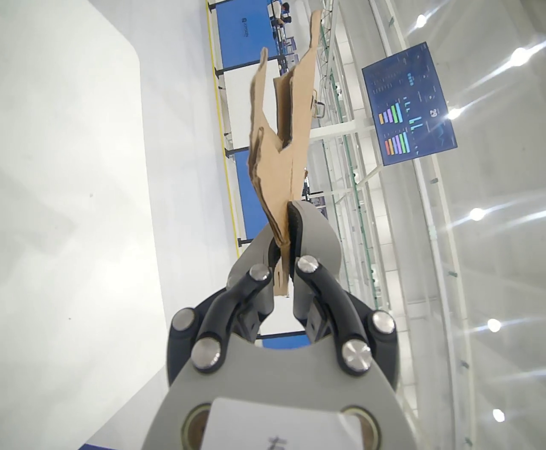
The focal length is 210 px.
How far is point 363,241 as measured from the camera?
501.2 centimetres

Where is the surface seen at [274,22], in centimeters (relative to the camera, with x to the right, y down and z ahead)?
(-14.8, -366.3, 368.3)

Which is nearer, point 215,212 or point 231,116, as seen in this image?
point 215,212

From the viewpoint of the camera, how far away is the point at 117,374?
16.56 inches

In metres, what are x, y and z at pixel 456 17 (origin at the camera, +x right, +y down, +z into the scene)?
(2.773, -3.186, 2.940)

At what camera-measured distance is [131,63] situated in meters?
0.614

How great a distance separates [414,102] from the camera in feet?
9.802

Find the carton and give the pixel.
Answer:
[281,157]

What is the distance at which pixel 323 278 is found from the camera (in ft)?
0.267

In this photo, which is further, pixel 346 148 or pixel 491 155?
pixel 346 148

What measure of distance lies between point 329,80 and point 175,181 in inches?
180.89

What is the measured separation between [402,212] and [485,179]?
4.873 feet

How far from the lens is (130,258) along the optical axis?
0.523 metres

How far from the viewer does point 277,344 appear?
3080 mm

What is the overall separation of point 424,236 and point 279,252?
4938 millimetres

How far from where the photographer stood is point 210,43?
3.764 meters

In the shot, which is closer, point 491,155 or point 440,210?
point 491,155

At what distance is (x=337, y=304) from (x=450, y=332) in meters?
5.247
